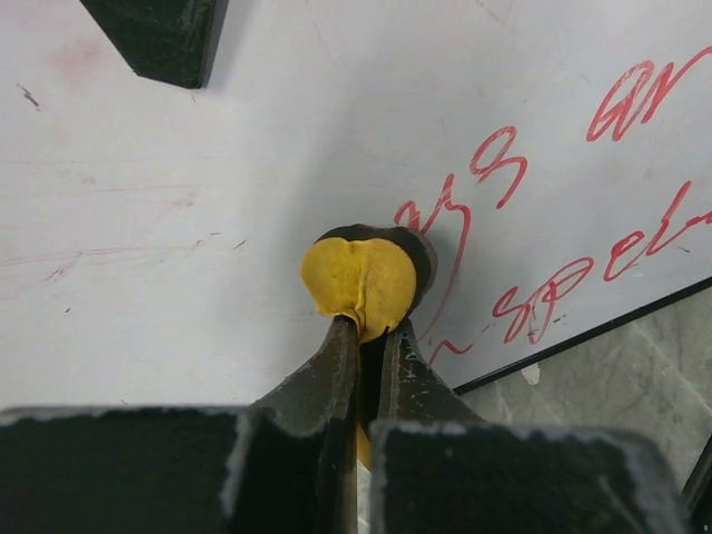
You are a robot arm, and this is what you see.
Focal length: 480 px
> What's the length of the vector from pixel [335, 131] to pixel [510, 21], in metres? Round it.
Approx. 0.05 metres
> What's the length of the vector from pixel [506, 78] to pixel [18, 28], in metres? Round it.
Approx. 0.11 metres
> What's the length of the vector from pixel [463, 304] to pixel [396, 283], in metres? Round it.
Approx. 0.06 metres
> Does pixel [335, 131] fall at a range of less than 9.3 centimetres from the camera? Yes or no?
No
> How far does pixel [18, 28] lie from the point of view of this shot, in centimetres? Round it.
Approx. 11 centimetres
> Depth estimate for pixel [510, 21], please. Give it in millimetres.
Approx. 114 millimetres
